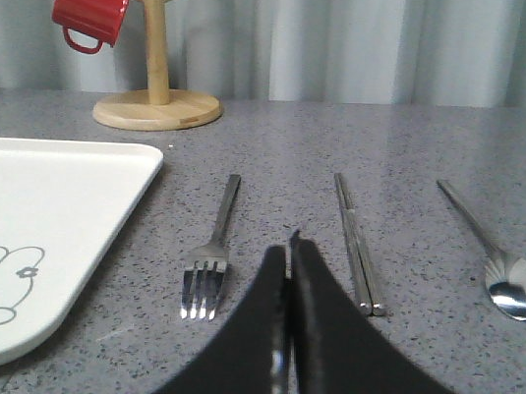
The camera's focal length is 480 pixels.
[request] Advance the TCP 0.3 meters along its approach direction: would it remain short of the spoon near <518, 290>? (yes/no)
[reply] no
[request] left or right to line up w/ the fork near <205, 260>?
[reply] left
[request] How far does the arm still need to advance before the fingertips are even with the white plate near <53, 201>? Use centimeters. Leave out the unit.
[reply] 22.9
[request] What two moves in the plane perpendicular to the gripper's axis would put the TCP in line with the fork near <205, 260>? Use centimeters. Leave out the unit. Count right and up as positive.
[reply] (-5.2, -10.1)
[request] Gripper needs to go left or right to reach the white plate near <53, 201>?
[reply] left
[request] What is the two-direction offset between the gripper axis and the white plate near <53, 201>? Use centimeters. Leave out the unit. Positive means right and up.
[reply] (-17.7, -9.6)
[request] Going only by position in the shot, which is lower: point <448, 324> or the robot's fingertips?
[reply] point <448, 324>
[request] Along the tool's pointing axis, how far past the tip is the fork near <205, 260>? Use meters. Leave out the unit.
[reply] 0.158
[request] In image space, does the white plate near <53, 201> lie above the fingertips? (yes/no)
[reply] yes
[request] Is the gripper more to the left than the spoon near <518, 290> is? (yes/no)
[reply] yes
